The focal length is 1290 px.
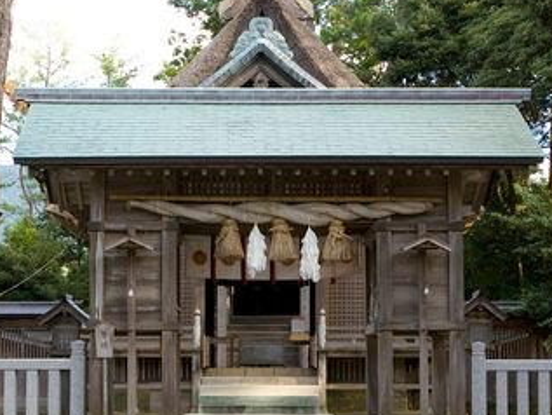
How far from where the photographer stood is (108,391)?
620 inches

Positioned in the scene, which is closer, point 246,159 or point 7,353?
point 246,159

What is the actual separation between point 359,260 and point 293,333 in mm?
2004

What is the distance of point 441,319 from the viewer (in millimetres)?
15823

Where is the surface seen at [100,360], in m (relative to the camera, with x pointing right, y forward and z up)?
(-2.13, 15.56, -1.84)

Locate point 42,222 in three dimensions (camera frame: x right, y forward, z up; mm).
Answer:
(-6248, 34428, -397)

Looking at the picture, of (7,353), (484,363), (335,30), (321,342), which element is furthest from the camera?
(335,30)

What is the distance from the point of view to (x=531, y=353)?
28.2 meters

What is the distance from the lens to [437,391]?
54.0ft

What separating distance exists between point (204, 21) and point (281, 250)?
22591 millimetres

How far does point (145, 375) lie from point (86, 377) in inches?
155

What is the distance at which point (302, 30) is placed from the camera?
24.1 meters

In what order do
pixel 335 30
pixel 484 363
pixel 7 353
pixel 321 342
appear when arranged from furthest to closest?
pixel 335 30 → pixel 7 353 → pixel 321 342 → pixel 484 363

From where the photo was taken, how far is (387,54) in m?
32.7

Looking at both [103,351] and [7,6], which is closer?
[103,351]

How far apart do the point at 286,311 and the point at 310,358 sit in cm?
168

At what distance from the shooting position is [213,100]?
681 inches

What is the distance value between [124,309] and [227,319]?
22.6 ft

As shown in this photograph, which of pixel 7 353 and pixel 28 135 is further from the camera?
pixel 7 353

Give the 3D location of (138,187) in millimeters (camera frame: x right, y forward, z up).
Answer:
(-1710, 16007, 249)

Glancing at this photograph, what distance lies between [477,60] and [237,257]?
16942mm

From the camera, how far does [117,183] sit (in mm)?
15964

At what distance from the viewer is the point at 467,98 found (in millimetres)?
17120
